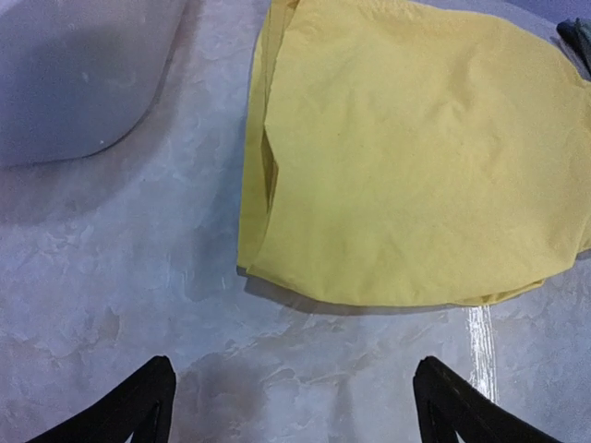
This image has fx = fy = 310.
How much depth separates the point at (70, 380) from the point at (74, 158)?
2.0 inches

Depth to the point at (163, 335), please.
6.6 inches

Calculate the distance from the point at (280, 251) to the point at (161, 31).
7.2 inches

